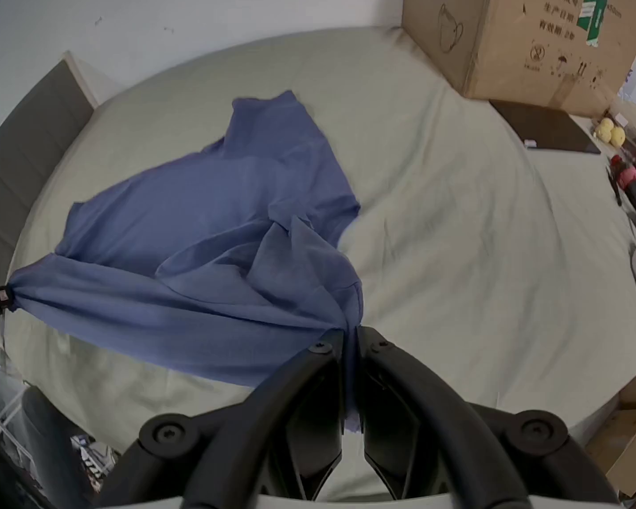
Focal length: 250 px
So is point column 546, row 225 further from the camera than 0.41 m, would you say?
No.
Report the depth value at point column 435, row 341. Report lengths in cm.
About 23.4 cm.
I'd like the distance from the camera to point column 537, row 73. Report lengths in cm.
About 29.0 cm.
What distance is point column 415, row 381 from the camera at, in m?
It's roughly 0.065 m from the lens.
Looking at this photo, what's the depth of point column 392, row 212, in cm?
Its depth is about 30.2 cm.
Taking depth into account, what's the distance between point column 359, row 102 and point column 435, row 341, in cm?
I'd say 42.1 cm.
